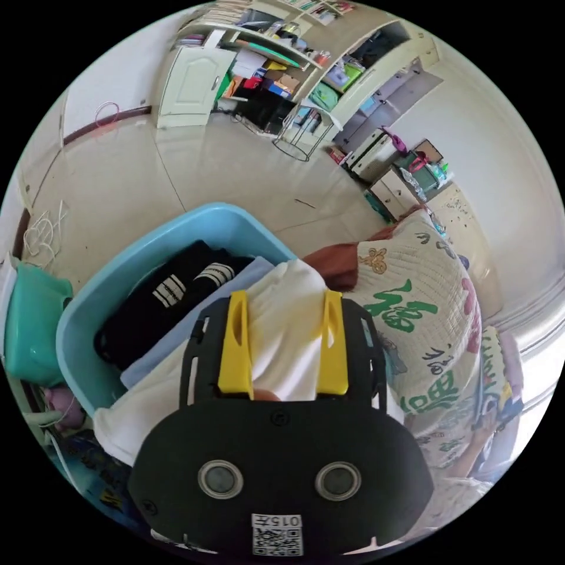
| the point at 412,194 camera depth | 204 cm. |
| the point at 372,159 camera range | 228 cm. |
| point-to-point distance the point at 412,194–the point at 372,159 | 100 cm. |
